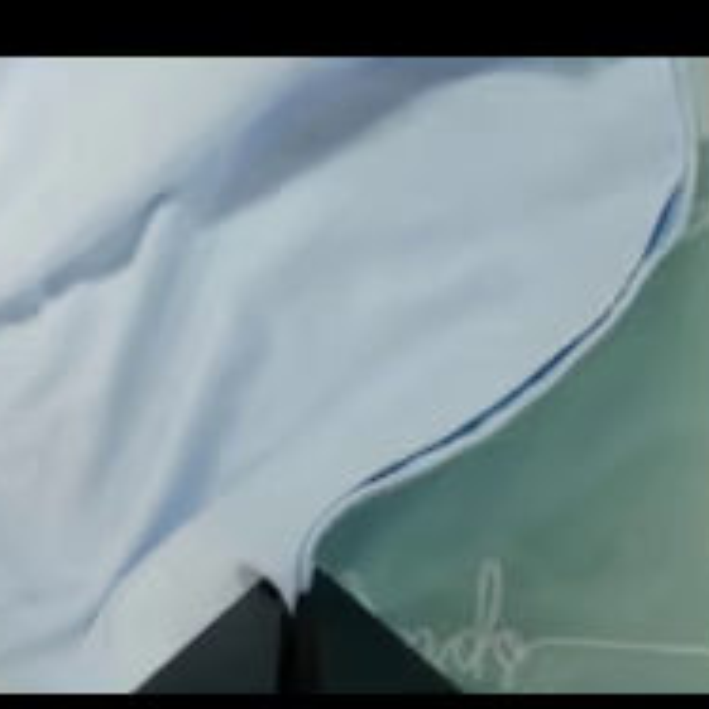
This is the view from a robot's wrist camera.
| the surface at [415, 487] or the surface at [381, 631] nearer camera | The surface at [381, 631] |
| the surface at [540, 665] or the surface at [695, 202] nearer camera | The surface at [695, 202] |
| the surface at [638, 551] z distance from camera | 25.8 centimetres |
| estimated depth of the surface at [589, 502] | 26.6 centimetres |
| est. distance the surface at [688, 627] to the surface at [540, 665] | 5.2 centimetres |
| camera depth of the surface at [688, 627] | 25.2 centimetres |
